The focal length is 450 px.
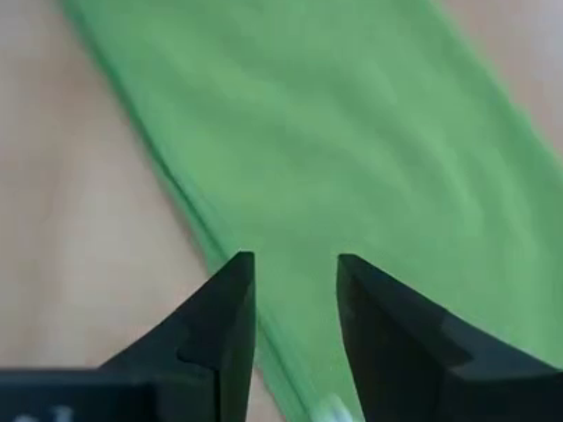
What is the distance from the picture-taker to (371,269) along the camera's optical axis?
0.306 feet

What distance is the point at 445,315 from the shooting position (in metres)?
0.073

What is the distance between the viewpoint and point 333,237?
0.666ft

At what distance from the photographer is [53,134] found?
185 mm

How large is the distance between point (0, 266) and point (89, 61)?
3.81 inches

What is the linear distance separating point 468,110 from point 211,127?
0.144 meters

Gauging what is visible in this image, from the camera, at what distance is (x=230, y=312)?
72 mm

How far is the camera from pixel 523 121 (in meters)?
0.261

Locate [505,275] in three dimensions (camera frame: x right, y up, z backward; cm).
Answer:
(10.8, -3.1, -22.1)

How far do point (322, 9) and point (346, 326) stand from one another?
0.199 metres

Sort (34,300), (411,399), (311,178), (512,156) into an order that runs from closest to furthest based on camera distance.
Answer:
(411,399)
(34,300)
(311,178)
(512,156)

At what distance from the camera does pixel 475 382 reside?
0.052 meters

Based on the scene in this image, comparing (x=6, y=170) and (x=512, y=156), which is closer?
(x=6, y=170)

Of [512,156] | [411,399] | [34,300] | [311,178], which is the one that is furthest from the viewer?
[512,156]

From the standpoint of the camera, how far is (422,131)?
0.774 feet

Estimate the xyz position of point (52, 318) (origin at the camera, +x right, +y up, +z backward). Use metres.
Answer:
(-0.084, -0.039, -0.163)

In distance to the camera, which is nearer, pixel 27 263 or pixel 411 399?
pixel 411 399

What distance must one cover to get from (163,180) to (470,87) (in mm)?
180

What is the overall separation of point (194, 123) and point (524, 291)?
176 mm

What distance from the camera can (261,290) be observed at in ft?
0.615

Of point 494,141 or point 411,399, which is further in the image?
point 494,141

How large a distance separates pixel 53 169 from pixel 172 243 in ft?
0.187

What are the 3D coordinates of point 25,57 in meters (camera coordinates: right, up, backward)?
(-0.113, 0.068, -0.192)
